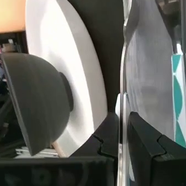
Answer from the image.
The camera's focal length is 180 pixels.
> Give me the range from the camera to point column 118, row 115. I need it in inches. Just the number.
4.0
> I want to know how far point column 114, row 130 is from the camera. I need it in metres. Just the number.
0.079
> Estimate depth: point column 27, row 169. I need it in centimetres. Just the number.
3.6
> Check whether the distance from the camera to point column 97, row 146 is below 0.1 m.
Yes.
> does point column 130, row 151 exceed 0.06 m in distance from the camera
Yes.
